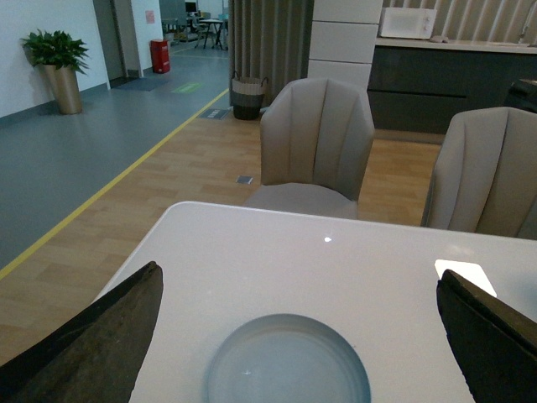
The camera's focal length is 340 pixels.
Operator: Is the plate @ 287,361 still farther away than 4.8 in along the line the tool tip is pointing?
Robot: Yes.
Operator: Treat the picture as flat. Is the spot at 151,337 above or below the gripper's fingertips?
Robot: Below.
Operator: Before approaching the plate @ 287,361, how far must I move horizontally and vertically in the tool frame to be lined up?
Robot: Right by 0.7 in / down by 13.4 in.
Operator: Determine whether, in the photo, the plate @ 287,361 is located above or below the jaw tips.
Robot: Below.
